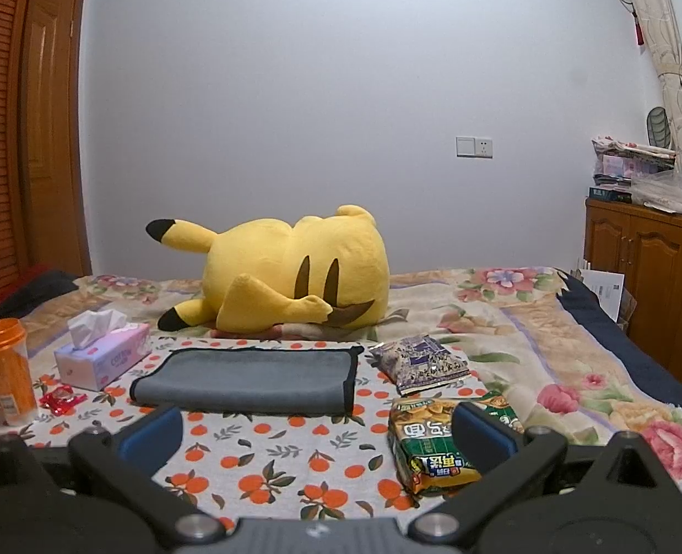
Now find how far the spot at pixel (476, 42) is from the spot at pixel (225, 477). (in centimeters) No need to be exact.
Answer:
Roughly 195 centimeters.
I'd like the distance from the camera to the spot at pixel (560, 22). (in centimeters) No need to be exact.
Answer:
Maybe 152 centimeters.
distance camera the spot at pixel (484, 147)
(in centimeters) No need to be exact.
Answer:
Roughly 171 centimeters.
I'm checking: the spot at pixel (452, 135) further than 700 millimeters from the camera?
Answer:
Yes.
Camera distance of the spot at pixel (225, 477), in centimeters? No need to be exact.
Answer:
Depth: 36 centimeters.
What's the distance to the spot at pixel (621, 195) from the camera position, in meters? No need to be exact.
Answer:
Looks like 1.42 meters.
